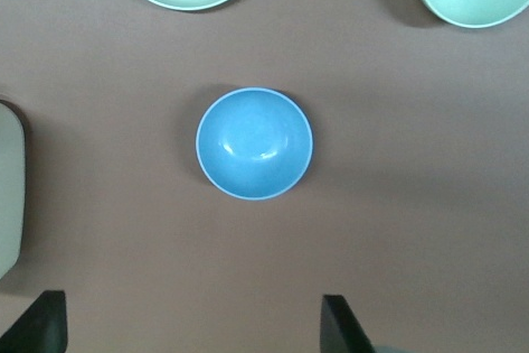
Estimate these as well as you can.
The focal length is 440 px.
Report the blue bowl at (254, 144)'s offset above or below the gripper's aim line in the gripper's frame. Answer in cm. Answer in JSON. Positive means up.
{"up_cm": 4.0}

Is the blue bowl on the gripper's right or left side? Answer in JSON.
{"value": "right"}

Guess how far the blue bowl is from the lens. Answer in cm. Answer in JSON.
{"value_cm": 55.3}

